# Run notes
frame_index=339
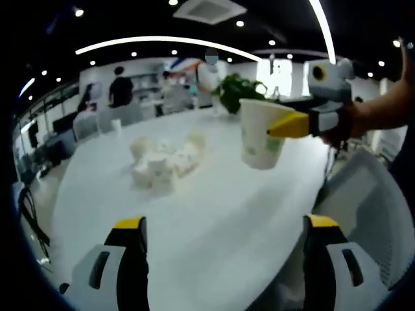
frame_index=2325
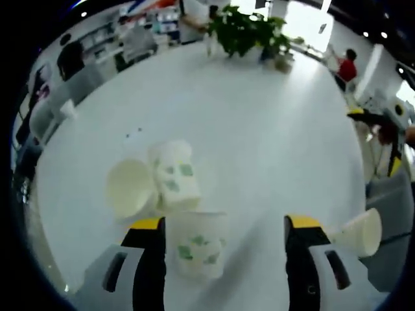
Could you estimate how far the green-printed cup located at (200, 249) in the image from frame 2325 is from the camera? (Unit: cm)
12.0
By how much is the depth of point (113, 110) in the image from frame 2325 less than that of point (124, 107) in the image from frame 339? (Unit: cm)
68.5
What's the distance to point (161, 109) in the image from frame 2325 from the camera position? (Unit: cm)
31.5
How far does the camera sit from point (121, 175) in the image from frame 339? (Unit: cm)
34.1
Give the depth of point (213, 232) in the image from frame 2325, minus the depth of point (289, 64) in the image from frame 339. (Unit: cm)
-387.6
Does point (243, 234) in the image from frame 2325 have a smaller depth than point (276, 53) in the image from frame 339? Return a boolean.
true
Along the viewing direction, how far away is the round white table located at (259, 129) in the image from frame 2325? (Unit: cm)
29.3
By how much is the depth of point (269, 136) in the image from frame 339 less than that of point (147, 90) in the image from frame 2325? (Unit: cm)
23.4
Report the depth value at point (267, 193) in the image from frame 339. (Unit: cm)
29.8
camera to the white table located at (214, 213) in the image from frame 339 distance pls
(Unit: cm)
25.1
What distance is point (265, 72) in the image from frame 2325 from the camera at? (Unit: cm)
50.0
